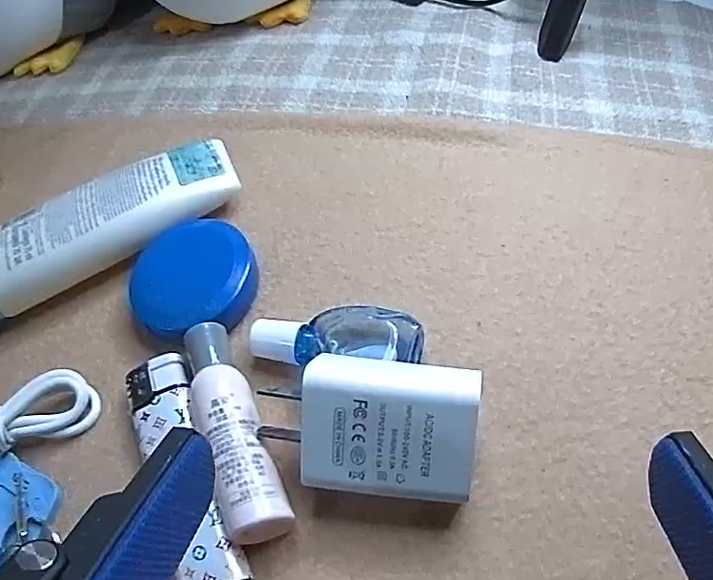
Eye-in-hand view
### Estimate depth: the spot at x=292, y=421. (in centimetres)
18.6 centimetres

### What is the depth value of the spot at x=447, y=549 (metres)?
0.156 metres

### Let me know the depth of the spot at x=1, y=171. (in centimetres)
29.2 centimetres

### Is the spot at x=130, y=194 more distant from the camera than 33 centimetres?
no

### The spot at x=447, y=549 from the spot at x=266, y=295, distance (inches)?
4.3 inches

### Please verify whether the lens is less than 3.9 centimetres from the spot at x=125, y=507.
no

